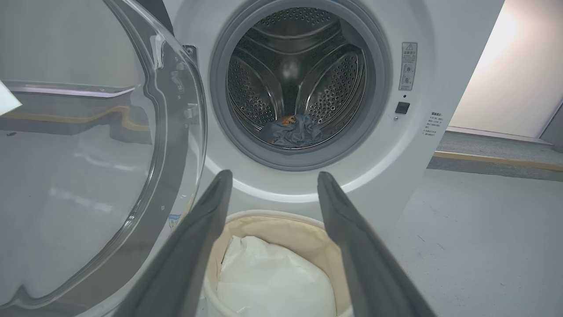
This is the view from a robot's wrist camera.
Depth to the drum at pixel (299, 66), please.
~28.5 inches
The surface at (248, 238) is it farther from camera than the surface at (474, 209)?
no
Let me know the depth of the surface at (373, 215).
~21.3 inches
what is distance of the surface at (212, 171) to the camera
~19.2 inches
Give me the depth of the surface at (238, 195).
~20.4 inches
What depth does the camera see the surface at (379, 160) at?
~19.0 inches
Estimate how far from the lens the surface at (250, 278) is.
~19.2 inches
